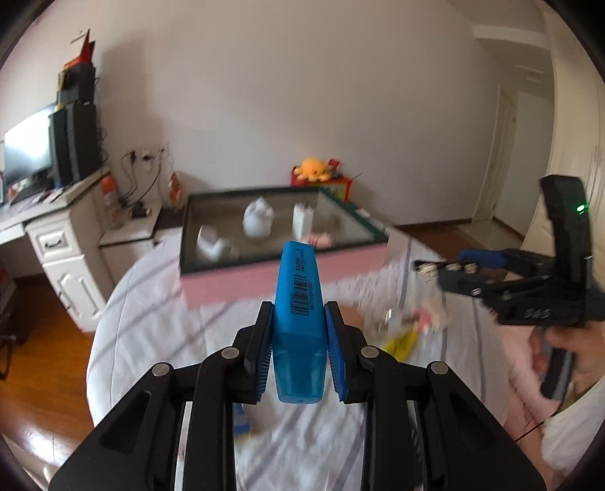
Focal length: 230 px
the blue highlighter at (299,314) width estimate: 0.024 m
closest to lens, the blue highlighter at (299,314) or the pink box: The blue highlighter
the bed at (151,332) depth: 0.206 m
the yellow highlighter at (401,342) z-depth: 0.212 m
